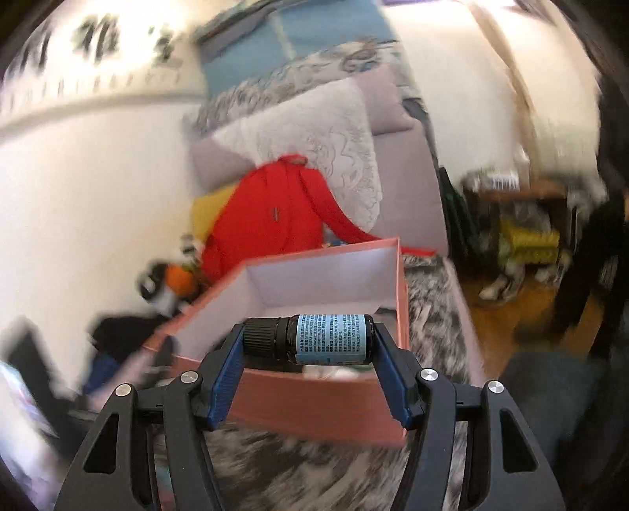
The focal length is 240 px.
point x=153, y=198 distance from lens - 76 cm
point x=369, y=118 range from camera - 63 cm
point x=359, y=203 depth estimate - 73 cm
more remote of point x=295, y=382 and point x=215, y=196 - Point x=215, y=196
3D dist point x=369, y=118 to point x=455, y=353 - 68 cm
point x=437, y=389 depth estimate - 6 cm
